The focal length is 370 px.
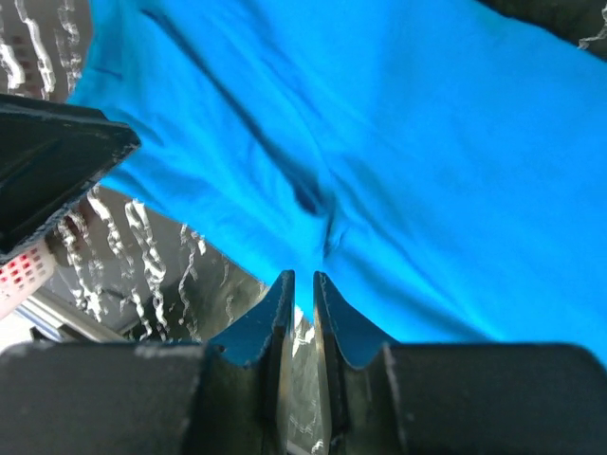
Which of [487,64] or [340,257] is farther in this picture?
[340,257]

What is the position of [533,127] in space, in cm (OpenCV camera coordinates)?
(8.7, -4.0, 14.1)

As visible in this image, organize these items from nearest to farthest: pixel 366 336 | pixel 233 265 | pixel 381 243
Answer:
pixel 366 336 → pixel 381 243 → pixel 233 265

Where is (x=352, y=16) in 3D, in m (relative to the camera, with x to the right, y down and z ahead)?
(0.019, -0.090, 0.154)

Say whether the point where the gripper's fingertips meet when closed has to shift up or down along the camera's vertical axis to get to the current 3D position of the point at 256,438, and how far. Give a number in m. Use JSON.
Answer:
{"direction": "down", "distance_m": 0.018}

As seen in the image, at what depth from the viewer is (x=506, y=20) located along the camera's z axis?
0.432 feet

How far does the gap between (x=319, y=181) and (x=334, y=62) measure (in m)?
0.058

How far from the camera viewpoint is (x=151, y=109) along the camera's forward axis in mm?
232

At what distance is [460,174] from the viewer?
161 millimetres

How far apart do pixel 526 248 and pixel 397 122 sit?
0.079 metres

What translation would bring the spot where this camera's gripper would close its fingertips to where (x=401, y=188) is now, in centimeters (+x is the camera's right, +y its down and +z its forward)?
(4.6, -4.0, 2.7)

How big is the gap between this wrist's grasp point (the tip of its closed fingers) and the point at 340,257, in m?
0.063

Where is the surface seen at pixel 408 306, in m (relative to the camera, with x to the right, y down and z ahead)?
(0.054, 0.040, 0.199)

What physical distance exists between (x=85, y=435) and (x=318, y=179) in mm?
173

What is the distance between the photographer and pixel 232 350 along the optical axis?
74 millimetres

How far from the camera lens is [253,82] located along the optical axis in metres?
0.193

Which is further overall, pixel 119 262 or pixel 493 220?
pixel 119 262

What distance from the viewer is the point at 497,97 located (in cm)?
14.3

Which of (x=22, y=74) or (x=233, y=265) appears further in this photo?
(x=22, y=74)

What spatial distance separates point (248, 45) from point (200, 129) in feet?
0.180

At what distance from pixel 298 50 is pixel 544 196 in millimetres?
125

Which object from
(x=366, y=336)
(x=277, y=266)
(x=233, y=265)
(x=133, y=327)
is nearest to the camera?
(x=366, y=336)

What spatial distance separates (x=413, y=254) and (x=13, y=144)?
18.3 centimetres

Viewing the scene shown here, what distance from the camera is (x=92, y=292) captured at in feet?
1.412

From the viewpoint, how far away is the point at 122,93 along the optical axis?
0.239m

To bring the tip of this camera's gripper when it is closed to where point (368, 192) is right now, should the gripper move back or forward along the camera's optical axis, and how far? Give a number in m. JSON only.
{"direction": "forward", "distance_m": 0.037}

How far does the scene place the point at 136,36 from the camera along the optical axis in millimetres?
214
